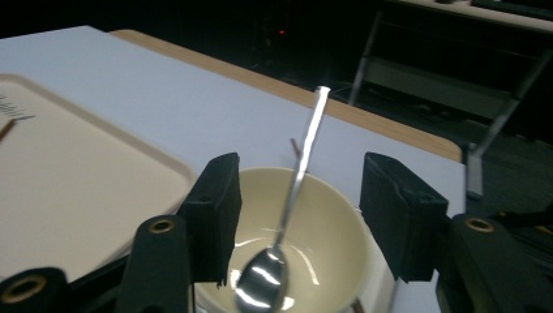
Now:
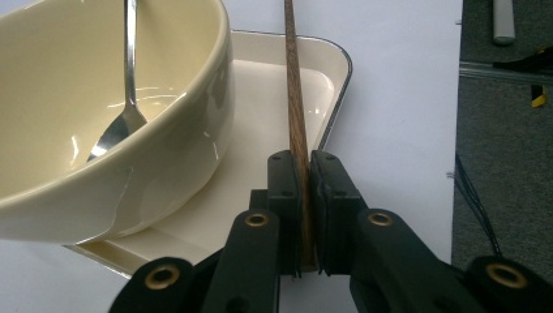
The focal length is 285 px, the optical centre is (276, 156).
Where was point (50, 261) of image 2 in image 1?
out of view
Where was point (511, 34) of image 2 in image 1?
[480, 192]
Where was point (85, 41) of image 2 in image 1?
[255, 194]
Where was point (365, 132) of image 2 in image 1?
[408, 297]
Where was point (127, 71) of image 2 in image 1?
[282, 225]
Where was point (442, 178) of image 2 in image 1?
out of view
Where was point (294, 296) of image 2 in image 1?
out of view
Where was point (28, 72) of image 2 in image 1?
hidden
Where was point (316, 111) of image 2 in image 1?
[376, 271]
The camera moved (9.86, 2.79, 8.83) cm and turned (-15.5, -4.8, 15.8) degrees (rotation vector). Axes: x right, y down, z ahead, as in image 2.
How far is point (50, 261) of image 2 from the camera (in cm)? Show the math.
In image 1: out of view, so can't triangulate
Depth by eye ≈ 13.0 cm
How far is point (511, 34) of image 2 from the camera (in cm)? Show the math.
In image 1: (480, 192)
Lens distortion: small
Without the rotation = (480, 192) rotated by (15.5, 4.8, -15.8) degrees = (517, 49)
Parallax in y = 49 - 34 = 15 px
Pixels from centre = 49 - 156 = -107 px
Depth = (focal length * move down - pixels from centre * move ahead) / parallax = (285 * 2.79 - (-107) * 8.83) / 15 = (795.15 - (-944.81)) / 15 = 1739.96 / 15 = 116.0 cm
